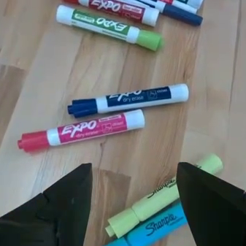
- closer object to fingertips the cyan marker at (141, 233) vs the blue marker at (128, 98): cyan marker
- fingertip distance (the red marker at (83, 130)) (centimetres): 12.0
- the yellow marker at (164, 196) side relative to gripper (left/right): right
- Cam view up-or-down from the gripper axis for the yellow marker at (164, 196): down
